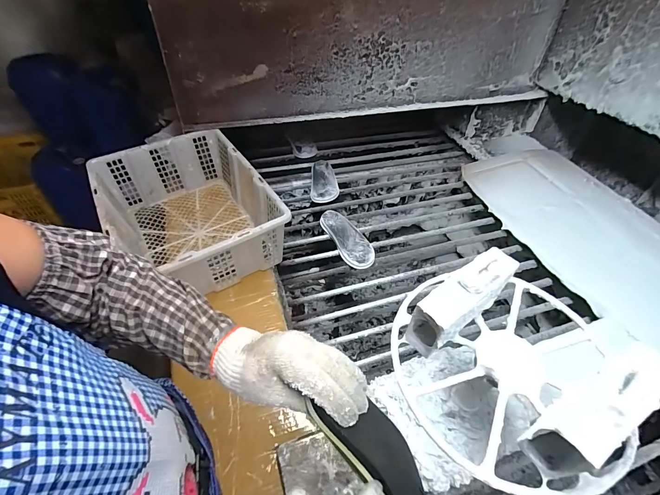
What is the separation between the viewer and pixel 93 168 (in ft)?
2.714

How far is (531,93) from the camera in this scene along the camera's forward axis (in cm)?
125.9

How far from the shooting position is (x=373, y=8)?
35.70 inches

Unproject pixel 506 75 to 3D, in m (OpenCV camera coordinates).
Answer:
(0.636, -0.620, 1.178)

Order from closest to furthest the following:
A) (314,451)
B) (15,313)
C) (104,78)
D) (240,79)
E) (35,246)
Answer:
(15,313), (35,246), (314,451), (240,79), (104,78)

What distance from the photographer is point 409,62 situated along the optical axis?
1043 mm

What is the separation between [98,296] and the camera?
37.9 cm

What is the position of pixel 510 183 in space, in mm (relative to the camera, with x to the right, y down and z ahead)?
(627, -221, 1133)

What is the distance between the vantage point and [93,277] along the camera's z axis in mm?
367

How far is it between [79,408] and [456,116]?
1.486m

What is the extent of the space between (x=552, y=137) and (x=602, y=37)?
21.58 inches

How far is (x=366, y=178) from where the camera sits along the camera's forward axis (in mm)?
1227

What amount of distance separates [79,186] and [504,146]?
2.051 m

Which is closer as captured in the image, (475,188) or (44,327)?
(44,327)

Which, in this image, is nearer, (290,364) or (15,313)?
(15,313)

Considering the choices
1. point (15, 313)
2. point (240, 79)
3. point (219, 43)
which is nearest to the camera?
point (15, 313)

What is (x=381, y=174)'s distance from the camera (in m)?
1.253

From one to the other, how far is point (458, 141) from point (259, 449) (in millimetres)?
1294

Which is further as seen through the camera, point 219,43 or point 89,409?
point 219,43

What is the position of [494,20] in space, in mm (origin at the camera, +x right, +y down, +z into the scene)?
(511, -704, 1014)

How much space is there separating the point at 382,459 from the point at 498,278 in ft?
0.794

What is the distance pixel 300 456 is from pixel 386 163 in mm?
1042

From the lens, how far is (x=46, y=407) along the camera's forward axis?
0.730ft
